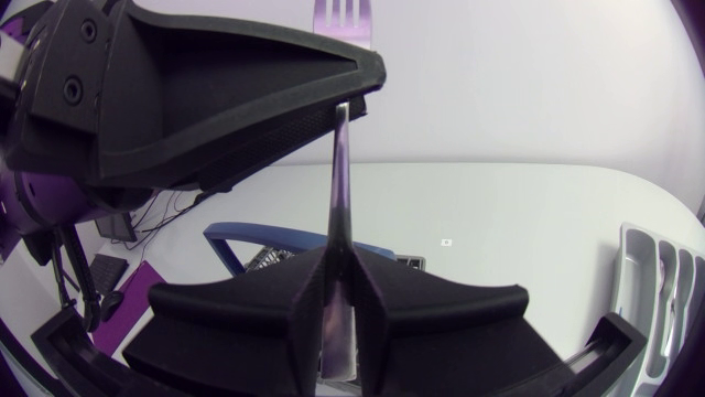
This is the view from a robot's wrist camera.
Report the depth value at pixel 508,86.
Pixel 508,86 sits about 42.9 centimeters away.

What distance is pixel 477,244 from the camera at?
Pixel 477,244 sits about 36.5 centimeters away.

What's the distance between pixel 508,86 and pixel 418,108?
Just about 22.9 centimeters.

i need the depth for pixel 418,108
56.5 centimeters or so.

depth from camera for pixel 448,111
Looks like 53.4 centimeters.

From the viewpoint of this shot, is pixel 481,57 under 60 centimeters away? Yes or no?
yes

